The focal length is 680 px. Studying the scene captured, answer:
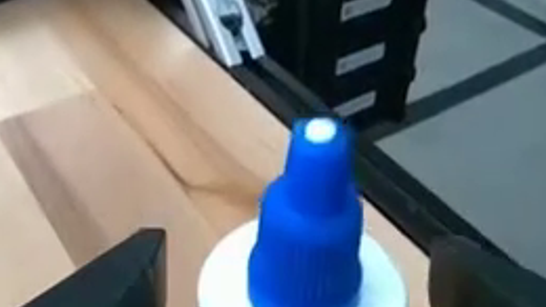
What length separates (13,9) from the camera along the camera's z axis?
32.2 cm

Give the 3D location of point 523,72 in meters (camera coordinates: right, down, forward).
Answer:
(0.689, -0.223, 1.892)

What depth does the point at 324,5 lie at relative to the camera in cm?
43.8

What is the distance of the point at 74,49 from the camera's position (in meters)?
0.296

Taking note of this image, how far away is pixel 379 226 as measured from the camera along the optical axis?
223mm

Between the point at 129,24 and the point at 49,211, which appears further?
the point at 129,24

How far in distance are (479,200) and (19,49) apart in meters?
1.333

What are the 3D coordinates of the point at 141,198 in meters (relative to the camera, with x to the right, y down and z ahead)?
(-0.044, 0.015, 0.228)

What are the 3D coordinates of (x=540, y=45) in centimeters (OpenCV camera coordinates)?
(77.9, -31.6, 200.5)

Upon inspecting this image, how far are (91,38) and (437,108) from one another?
153.1cm

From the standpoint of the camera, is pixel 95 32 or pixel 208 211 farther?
pixel 95 32

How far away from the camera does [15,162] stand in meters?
0.240

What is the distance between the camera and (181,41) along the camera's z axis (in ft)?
1.001

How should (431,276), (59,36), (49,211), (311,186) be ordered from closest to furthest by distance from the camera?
(311,186)
(431,276)
(49,211)
(59,36)

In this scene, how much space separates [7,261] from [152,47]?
0.417 ft

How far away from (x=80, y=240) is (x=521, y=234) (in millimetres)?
1352

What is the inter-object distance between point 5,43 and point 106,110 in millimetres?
72

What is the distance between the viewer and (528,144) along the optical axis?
1658mm

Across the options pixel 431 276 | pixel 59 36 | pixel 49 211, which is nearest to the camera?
pixel 431 276

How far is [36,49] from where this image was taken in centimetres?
29.5

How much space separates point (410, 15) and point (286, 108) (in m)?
0.258

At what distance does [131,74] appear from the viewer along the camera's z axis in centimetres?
28.4
